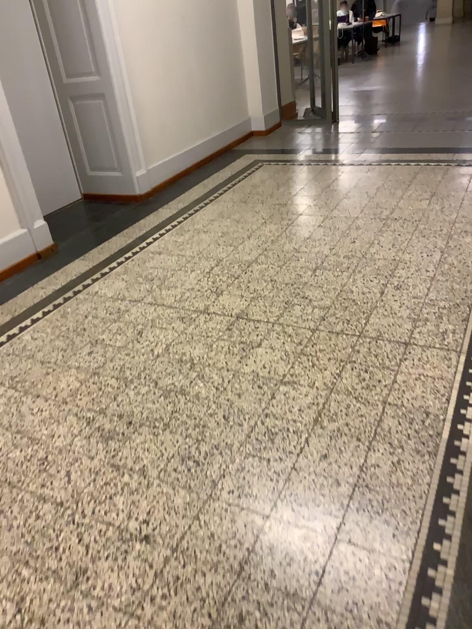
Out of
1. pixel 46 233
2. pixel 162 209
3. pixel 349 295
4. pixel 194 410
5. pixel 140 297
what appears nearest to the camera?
pixel 194 410

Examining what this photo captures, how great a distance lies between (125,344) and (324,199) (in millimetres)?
2185

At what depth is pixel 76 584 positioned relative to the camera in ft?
4.63

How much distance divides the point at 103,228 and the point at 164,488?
2.73 meters

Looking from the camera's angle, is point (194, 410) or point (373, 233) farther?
point (373, 233)

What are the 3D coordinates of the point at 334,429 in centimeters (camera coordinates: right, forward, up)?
(35, 182, -43)

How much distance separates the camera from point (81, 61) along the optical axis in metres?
4.08

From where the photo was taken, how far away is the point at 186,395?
6.83ft

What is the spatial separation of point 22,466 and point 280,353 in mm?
1095

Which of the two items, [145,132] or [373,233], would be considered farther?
[145,132]

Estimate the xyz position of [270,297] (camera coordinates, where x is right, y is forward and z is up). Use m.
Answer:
(0.18, 2.71, 0.05)

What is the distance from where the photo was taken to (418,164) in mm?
4539

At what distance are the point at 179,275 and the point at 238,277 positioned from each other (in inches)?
14.6

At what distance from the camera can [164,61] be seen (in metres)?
4.64

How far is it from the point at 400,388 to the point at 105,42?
3491 millimetres

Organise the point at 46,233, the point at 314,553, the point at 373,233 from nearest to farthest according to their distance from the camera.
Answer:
the point at 314,553 → the point at 373,233 → the point at 46,233

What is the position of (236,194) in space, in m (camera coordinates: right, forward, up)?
(0.01, 4.36, 0.95)

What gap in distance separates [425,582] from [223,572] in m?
0.51

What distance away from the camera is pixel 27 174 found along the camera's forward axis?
13.1 ft

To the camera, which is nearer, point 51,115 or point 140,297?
point 140,297

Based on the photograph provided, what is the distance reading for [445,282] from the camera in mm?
2629

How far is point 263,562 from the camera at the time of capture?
4.61ft

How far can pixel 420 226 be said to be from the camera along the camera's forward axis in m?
3.33
